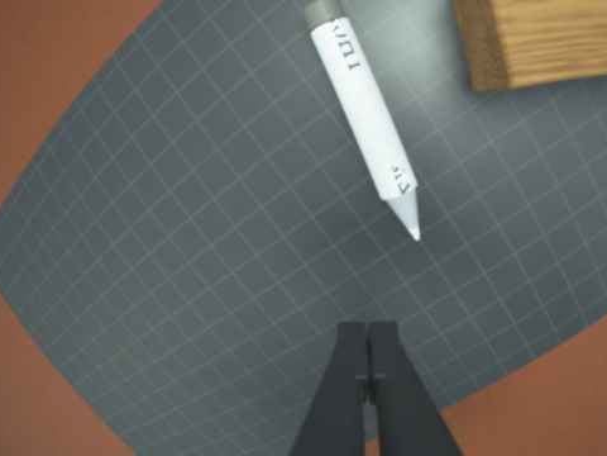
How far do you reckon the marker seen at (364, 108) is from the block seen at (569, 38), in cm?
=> 7.6
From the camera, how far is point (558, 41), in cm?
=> 9.2
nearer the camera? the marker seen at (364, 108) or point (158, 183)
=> marker seen at (364, 108)
